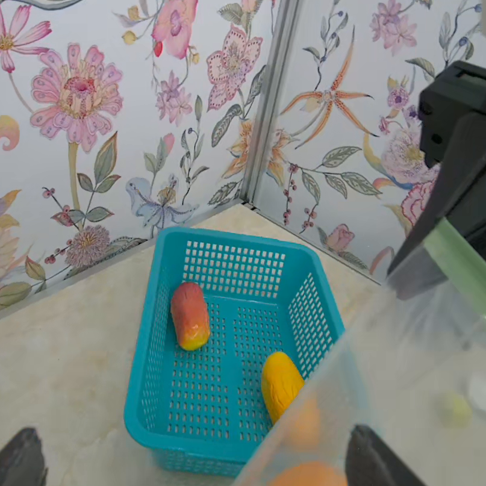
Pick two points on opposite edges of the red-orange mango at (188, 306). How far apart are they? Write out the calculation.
True size ≈ 10.3 cm
Edge pixels: (183, 282), (197, 349)
Apparent size = sqrt((197 - 183)^2 + (349 - 282)^2) = 68 px
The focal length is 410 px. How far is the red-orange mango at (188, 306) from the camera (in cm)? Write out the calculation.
Depth = focal length * true size / apparent size = 410 * 10.3 / 68 = 62.1 cm
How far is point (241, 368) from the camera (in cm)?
58.1
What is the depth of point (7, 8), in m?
0.461
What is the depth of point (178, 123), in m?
0.761
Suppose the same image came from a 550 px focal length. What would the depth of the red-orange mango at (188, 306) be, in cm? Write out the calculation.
Depth = focal length * true size / apparent size = 550 * 10.3 / 68 = 83.3 cm
